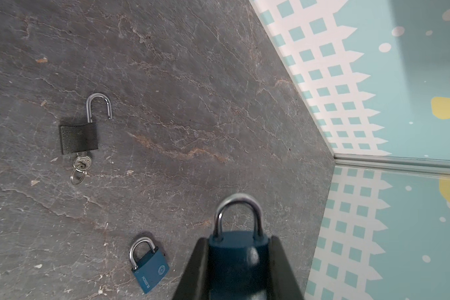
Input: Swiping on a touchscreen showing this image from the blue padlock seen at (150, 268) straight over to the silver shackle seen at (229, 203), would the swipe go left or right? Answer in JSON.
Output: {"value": "right"}
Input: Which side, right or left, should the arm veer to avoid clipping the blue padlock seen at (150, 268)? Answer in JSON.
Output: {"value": "right"}
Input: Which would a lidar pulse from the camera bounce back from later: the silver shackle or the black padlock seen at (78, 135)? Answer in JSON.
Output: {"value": "the black padlock"}
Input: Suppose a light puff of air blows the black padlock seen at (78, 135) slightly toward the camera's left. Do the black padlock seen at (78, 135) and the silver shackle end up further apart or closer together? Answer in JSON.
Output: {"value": "further apart"}
